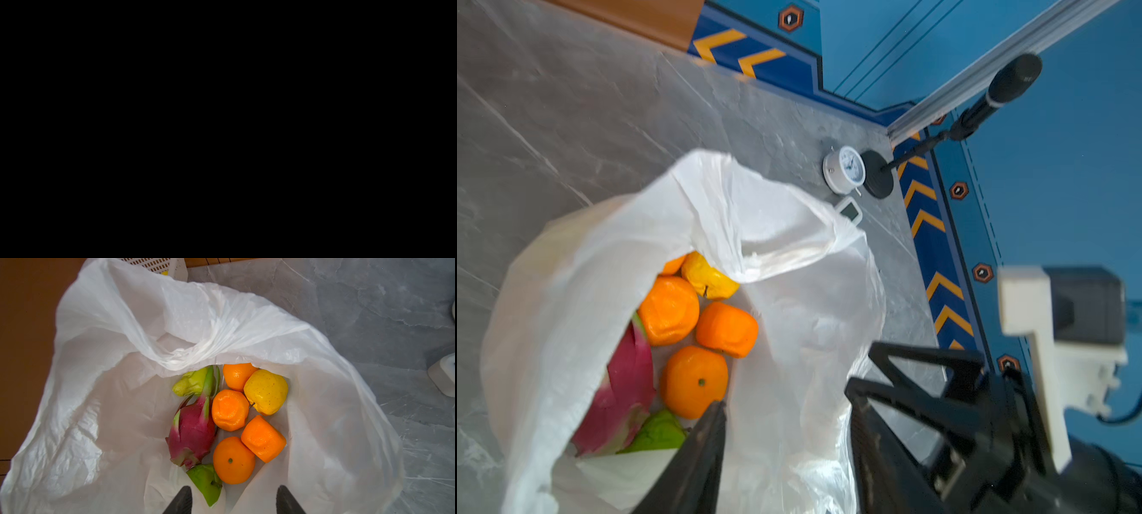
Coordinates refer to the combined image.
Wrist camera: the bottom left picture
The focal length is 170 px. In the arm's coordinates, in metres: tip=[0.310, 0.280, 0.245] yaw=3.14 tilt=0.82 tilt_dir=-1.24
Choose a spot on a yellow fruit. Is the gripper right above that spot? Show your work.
Yellow fruit: pixel (266, 391)
Going straight down, the gripper lands at: (274, 465)
Error right in the picture ≈ 0.002 m
Error up in the picture ≈ 0.112 m
Picture right, in the arm's axes = (cos(yaw), sin(yaw)) = (cos(3.14), sin(3.14)) = (-1.000, 0.002)
Picture up, in the arm's axes = (-sin(yaw), cos(yaw)) = (-0.002, -1.000)
Move = error right × picture right + error up × picture up = 0.002 × (-1.000, 0.002) + 0.112 × (-0.002, -1.000) = (-0.002, -0.112) m
New position = tip + move = (0.310, 0.280) + (-0.002, -0.112) = (0.308, 0.168) m
Length of the move = √((-0.002)² + (-0.112)²) = 0.112 m
Lined up (within 0.02 m)? 0.112 ≥ 0.02, so no
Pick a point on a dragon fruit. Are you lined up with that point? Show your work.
Dragon fruit: pixel (192, 432)
Going straight down, the gripper lands at: (274, 465)
Error right in the picture ≈ -0.126 m
Error up in the picture ≈ 0.054 m
Picture right, in the arm's axes = (cos(yaw), sin(yaw)) = (cos(3.14), sin(3.14)) = (-1.000, 0.002)
Picture up, in the arm's axes = (-sin(yaw), cos(yaw)) = (-0.002, -1.000)
Move = error right × picture right + error up × picture up = -0.126 × (-1.000, 0.002) + 0.054 × (-0.002, -1.000) = (0.126, -0.054) m
New position = tip + move = (0.310, 0.280) + (0.126, -0.054) = (0.436, 0.226) m
Length of the move = √(0.126² + (-0.054)²) = 0.137 m
Lined up (within 0.02 m)? 0.137 ≥ 0.02, so no
